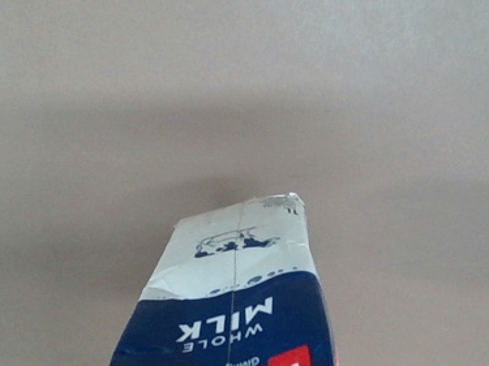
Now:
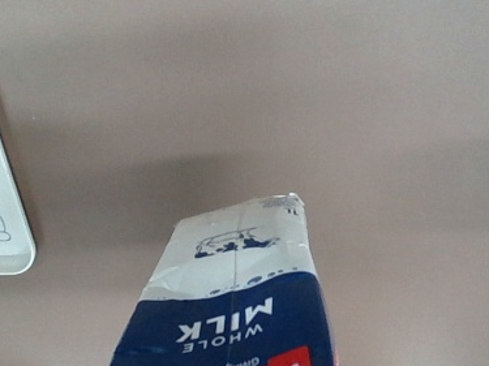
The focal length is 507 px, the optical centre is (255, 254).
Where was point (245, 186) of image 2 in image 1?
[4, 284]
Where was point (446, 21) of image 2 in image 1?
[168, 147]
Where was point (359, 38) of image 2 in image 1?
[92, 156]
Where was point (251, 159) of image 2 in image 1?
[6, 258]
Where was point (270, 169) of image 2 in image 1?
[25, 269]
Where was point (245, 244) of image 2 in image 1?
moved
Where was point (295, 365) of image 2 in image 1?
moved
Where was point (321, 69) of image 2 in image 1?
[62, 181]
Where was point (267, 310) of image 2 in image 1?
moved
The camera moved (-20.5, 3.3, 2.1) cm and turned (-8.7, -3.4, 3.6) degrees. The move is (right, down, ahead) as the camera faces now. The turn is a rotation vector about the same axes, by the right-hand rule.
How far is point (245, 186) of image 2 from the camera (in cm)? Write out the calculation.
In image 1: (4, 284)
Lens distortion: small
Without the rotation = (4, 284) rotated by (8.7, 3.4, -3.6) degrees = (40, 222)
Disparity in x = 40 - 245 = -205 px
Pixels from centre = 40 - 255 = -215 px
Depth = (focal length * move right - pixels from centre * move ahead) / disparity = (507 * (-20.5) - (-215) * 2.1) / (-205) = (-10393.5 - (-451.5)) / (-205) = -9942 / (-205) = 48.5 cm
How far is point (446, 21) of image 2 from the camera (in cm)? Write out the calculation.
In image 1: (168, 147)
Lens distortion: small
Without the rotation = (168, 147) rotated by (8.7, 3.4, -3.6) degrees = (186, 70)
Disparity in x = 186 - 446 = -260 px
Pixels from centre = 186 - 255 = -69 px
Depth = (focal length * move right - pixels from centre * move ahead) / disparity = (507 * (-20.5) - (-69) * 2.1) / (-260) = (-10393.5 - (-144.9)) / (-260) = -10248.6 / (-260) = 39.4 cm
